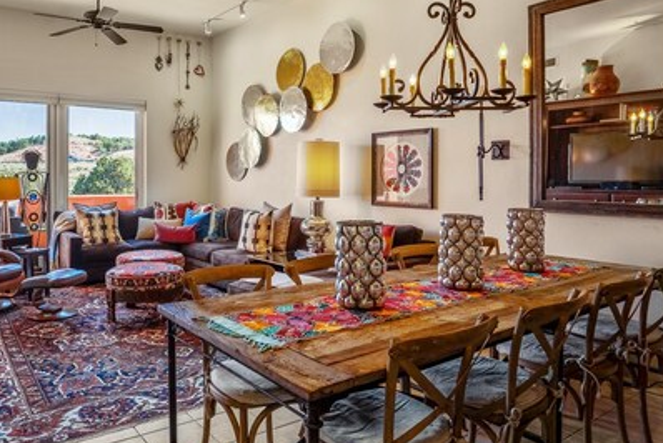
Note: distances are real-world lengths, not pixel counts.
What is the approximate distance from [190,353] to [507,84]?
2.64 metres

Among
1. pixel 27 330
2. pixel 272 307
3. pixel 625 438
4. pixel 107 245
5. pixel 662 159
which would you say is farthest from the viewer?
pixel 107 245

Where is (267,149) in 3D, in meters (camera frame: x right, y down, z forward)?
(-0.80, -0.90, 6.35)

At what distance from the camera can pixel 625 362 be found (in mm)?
2585

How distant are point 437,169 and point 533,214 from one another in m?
1.73

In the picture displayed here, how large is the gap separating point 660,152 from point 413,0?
2.26 metres

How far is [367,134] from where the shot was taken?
509 centimetres

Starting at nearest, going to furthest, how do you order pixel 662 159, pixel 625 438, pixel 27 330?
pixel 625 438 < pixel 662 159 < pixel 27 330

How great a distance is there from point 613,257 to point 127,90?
579cm

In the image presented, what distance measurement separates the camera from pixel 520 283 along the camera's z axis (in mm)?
2590

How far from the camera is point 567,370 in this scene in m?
2.40

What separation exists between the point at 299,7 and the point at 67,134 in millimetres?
3341

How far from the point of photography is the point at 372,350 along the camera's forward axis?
64.0 inches

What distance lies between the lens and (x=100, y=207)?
19.4 feet

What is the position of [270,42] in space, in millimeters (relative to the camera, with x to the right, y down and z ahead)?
(-749, -2191, 6197)

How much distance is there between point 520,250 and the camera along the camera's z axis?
285 cm

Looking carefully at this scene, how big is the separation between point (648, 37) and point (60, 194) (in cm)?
614

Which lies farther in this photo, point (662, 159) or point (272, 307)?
point (662, 159)

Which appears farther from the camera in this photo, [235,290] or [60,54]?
[60,54]

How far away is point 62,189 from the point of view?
629 centimetres

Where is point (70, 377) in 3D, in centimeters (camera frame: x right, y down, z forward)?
(-163, 98, 314)

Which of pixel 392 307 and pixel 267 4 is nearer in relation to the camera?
pixel 392 307

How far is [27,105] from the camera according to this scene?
235 inches
